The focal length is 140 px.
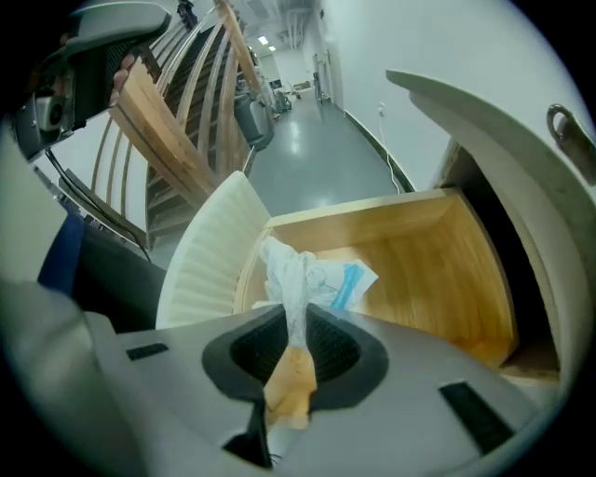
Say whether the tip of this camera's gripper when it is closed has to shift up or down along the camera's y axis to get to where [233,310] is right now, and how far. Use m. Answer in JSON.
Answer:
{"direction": "down", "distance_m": 0.027}

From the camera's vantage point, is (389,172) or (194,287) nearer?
(194,287)

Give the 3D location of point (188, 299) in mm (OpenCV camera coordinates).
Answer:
(-92, 52, 95)

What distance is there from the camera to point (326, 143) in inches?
55.14

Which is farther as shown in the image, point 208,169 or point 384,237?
point 208,169

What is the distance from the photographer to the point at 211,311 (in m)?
0.11

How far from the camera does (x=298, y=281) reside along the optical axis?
0.340ft

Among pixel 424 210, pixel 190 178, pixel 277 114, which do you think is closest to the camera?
pixel 424 210

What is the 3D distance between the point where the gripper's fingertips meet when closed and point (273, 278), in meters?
0.02

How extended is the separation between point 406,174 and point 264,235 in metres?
1.14

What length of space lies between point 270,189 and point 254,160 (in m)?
0.64

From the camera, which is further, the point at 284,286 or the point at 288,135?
the point at 288,135

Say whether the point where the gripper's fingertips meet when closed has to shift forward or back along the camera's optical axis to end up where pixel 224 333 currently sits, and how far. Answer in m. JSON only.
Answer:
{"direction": "back", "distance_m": 0.050}

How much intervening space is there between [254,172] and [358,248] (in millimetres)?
1457

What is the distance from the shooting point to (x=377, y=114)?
0.92m

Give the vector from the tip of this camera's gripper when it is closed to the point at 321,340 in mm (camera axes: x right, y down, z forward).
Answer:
(22, 18, -24)

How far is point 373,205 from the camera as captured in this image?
155 millimetres

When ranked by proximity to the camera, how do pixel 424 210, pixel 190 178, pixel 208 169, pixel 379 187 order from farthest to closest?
pixel 379 187, pixel 208 169, pixel 190 178, pixel 424 210

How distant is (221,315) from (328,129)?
2.16 metres

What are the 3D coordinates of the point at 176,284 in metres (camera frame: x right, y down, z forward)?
(-0.097, 0.038, 0.088)

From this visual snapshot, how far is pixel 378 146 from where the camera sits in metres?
1.11

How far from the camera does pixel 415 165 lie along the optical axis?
0.70 meters

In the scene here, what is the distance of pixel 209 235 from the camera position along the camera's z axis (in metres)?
0.12

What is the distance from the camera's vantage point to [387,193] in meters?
0.92

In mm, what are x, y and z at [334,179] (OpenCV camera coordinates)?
(296, -475, 1099)

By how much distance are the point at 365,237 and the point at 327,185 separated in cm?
96.1

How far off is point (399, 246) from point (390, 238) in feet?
0.06
